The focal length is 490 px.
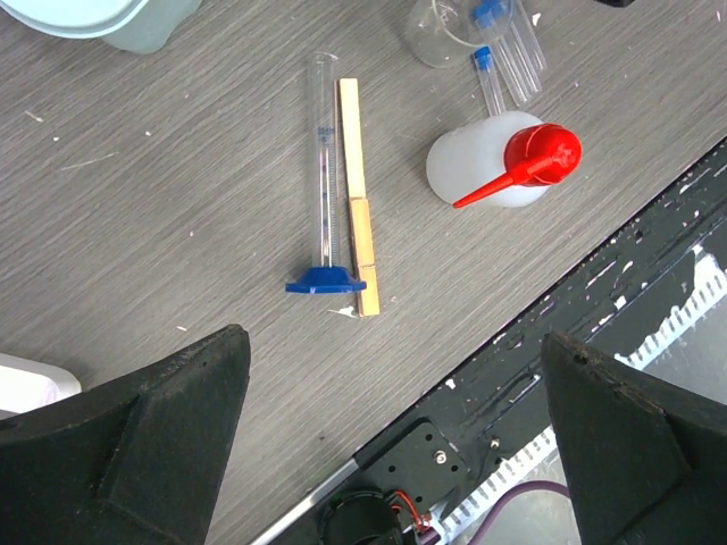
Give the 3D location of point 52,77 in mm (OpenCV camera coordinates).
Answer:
(-199, -125, 330)

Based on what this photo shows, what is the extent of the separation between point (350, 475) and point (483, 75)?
341 millimetres

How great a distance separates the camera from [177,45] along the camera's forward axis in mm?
340

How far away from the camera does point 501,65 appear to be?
381mm

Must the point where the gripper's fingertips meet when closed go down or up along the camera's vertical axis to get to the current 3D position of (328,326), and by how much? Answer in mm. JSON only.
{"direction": "down", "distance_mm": 24}

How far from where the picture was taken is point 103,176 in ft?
1.128

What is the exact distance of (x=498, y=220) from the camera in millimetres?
403

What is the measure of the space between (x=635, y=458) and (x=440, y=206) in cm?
31.9

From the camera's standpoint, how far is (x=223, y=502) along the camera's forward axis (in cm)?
39.3

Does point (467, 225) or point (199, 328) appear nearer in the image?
point (199, 328)

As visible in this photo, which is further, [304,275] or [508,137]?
[304,275]

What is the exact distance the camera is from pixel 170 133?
1.140 ft

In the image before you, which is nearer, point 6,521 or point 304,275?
point 6,521

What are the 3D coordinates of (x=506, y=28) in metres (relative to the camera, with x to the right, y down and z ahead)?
(0.113, -0.192, 0.378)

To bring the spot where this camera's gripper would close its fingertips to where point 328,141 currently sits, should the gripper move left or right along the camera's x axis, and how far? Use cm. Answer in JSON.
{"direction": "left", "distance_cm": 3.4}

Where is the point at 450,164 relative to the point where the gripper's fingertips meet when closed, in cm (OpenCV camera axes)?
(5.0, -9.3, 18.4)

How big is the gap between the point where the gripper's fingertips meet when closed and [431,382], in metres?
0.278

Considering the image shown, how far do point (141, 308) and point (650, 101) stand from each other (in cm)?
45.1

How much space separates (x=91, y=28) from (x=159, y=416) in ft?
0.595

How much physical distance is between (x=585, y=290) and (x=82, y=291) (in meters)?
0.401

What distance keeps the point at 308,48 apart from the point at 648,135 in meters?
0.302

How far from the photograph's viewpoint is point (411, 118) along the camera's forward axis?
377 mm

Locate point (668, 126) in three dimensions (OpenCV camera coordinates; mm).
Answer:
(276, -132, 421)

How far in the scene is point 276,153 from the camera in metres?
0.362

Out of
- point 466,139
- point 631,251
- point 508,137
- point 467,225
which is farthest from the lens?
point 631,251

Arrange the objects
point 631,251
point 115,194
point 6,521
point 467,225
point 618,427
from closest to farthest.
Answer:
1. point 6,521
2. point 618,427
3. point 115,194
4. point 467,225
5. point 631,251

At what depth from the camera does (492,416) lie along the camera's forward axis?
0.427 m
